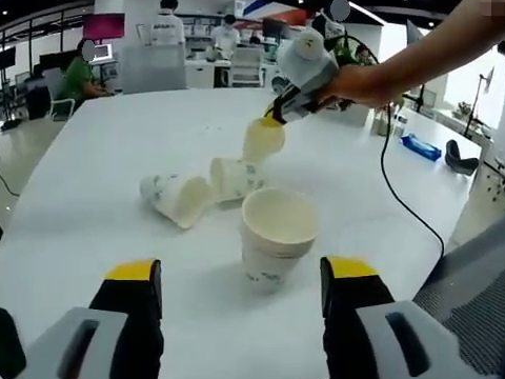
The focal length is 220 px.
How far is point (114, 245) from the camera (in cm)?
24.9
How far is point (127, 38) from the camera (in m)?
3.745
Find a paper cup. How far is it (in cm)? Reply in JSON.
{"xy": [235, 178], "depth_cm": 32.0}
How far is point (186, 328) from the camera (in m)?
0.171
